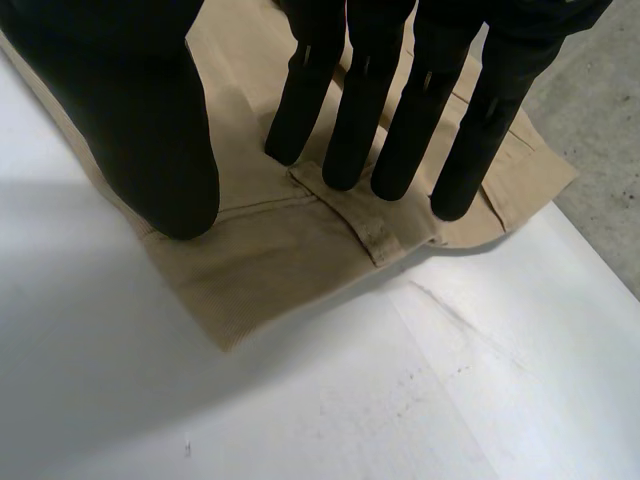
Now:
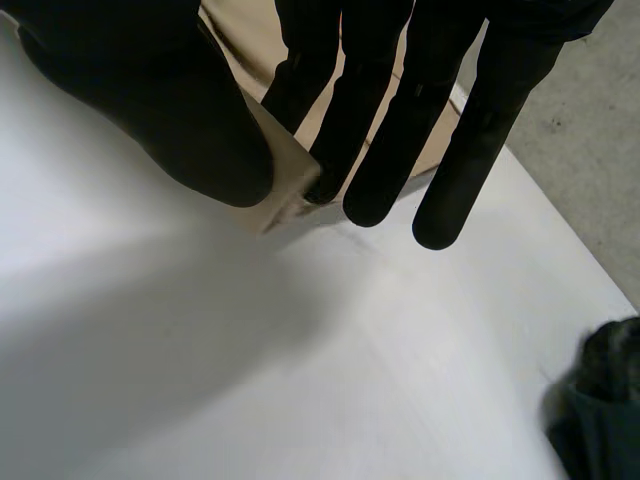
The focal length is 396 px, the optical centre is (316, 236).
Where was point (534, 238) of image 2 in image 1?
[627, 327]
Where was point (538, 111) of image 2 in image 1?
[606, 183]
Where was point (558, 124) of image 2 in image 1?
[631, 197]
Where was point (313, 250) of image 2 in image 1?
[403, 322]
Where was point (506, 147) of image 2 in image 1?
[568, 220]
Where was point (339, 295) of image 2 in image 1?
[445, 396]
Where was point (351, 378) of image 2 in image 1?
out of view
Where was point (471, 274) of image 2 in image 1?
[585, 370]
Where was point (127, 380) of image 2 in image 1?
out of view
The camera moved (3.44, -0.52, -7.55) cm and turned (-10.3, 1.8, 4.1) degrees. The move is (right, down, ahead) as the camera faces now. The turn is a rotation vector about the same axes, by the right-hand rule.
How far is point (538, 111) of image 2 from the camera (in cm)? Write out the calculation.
In image 1: (606, 183)
Lens distortion: small
With the camera's turn undone = (606, 183) rotated by (10.3, -1.8, -4.1) degrees = (593, 89)
Disparity in x = 593 - 538 = 55 px
Pixels from centre = 593 - 316 = 277 px
Depth = (focal length * move right - pixels from centre * move ahead) / disparity = (396 * 3.44 - 277 * (-7.55)) / 55 = (1362.24 - (-2091.35)) / 55 = 3453.59 / 55 = 62.8 cm
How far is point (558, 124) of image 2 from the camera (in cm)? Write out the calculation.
In image 1: (631, 197)
Lens distortion: small
With the camera's turn undone = (631, 197) rotated by (10.3, -1.8, -4.1) degrees = (617, 102)
Disparity in x = 617 - 558 = 59 px
Pixels from centre = 617 - 316 = 301 px
Depth = (focal length * move right - pixels from centre * move ahead) / disparity = (396 * 3.44 - 301 * (-7.55)) / 59 = (1362.24 - (-2272.55)) / 59 = 3634.79 / 59 = 61.6 cm
